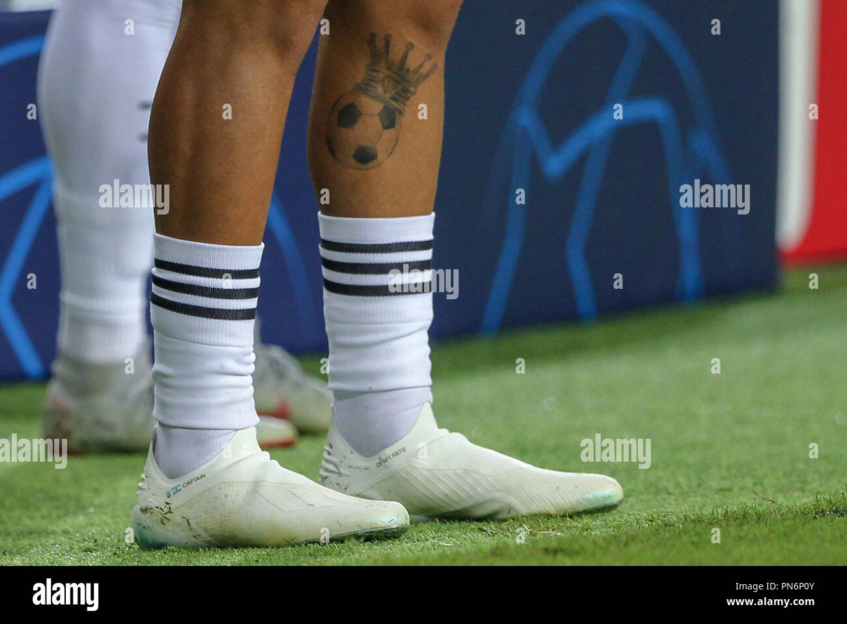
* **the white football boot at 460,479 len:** 0.3 m
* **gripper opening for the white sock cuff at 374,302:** 0.1 m
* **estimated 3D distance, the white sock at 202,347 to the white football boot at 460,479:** 0.3 m
